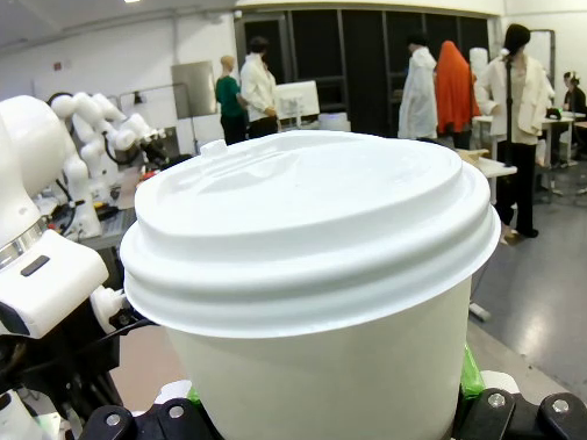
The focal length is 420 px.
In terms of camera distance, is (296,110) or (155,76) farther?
(155,76)

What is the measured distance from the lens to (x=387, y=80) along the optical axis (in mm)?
6660

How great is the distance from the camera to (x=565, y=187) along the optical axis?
4308 millimetres

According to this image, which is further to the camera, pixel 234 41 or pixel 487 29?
pixel 487 29

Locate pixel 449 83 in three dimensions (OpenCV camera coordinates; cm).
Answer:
(172.8, -155.7, 438.4)

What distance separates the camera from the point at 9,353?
0.21 metres

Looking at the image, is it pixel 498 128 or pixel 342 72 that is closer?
pixel 498 128

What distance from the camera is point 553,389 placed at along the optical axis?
157.5 cm

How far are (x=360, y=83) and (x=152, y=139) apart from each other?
5090 mm

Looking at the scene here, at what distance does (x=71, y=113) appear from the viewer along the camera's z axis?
1.89 m

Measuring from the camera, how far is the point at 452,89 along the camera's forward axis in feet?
14.38

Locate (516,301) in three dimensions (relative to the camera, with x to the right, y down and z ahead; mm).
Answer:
(1376, 500, 2342)

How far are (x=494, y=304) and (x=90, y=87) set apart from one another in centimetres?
584.5

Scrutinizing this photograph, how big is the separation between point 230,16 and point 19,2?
3.37m

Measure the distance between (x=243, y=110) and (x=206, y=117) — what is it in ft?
5.78

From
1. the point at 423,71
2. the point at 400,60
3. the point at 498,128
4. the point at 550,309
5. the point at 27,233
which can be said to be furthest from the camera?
the point at 400,60

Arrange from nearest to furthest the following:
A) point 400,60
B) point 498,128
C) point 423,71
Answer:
point 498,128 → point 423,71 → point 400,60

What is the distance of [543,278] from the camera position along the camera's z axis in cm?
253.4

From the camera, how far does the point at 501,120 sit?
279.3 cm

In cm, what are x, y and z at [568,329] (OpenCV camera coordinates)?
(153.1, 60.5, 196.2)

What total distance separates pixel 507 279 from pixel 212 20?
212.37 inches

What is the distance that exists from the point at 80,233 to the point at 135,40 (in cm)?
465.0

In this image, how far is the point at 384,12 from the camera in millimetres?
6212
